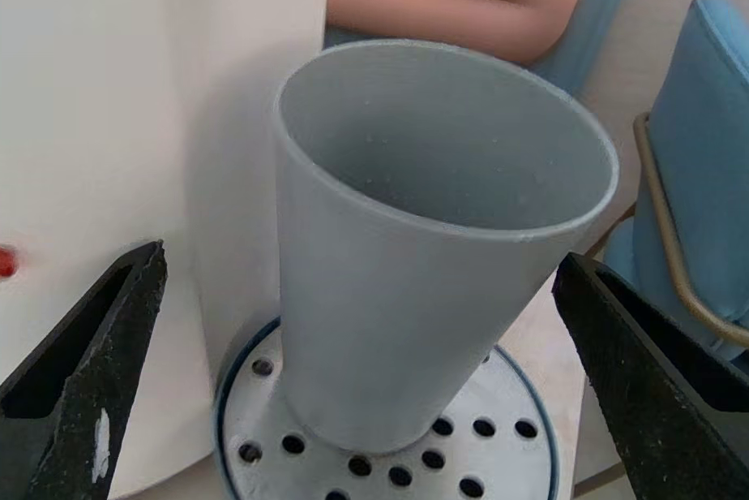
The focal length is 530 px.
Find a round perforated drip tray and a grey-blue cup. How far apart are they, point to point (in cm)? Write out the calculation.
Round perforated drip tray: at (447, 497), depth ≈ 18.1 cm
Grey-blue cup: at (447, 164), depth ≈ 16.2 cm
Offset across the image ≈ 11.0 cm
Depth offset = 18.1 − 16.2 = 1.9 cm
Straight-line distance = √(offset across the image² + depth offset²) = √(11.0² + 1.9²) = 11.2 cm
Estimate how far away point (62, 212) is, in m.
0.12
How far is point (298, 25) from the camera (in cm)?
14.8
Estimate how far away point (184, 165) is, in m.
0.13
